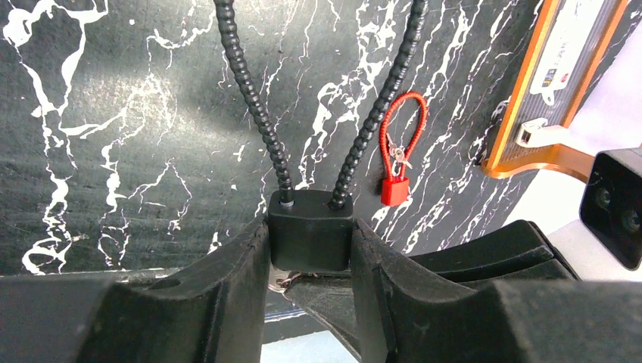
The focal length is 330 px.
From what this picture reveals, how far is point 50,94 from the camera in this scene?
205 mm

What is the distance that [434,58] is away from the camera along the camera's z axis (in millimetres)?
349

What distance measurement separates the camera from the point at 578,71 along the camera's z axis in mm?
472

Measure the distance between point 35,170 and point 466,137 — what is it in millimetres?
466

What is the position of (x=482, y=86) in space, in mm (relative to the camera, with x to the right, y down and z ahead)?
(213, -125, 413)

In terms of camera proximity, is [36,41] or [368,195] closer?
[36,41]

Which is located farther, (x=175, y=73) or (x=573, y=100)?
(x=573, y=100)

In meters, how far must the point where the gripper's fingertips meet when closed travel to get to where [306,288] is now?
0.032

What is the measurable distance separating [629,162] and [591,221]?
0.114ft

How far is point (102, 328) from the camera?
3.3 centimetres

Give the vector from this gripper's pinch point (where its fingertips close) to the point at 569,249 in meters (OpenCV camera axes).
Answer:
(0.127, 0.014, 0.009)

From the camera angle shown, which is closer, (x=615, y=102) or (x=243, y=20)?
(x=243, y=20)

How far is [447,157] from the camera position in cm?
45.2

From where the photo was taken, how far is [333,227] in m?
0.126

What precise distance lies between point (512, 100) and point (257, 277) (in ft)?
1.458

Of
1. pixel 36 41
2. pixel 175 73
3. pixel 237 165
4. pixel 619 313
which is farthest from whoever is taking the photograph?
pixel 237 165

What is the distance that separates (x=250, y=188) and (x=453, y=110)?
0.272 meters

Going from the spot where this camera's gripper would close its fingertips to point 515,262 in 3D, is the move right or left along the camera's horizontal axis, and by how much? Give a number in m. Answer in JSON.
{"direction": "right", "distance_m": 0.094}

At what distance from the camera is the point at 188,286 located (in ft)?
0.235

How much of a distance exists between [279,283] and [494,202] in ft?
1.852

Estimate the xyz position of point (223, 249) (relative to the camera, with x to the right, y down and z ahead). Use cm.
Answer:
(-2.9, 2.0, 10.2)

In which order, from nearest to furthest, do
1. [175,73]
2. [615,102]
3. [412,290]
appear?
[412,290] → [175,73] → [615,102]

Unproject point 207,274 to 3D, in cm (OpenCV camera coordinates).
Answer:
(-2.7, 2.3, 8.2)

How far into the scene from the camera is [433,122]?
0.401 meters

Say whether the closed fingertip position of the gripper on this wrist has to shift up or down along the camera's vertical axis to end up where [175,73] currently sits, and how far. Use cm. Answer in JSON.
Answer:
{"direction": "up", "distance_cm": 9.8}

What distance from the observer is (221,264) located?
0.090 meters

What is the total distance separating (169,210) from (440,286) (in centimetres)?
26.6
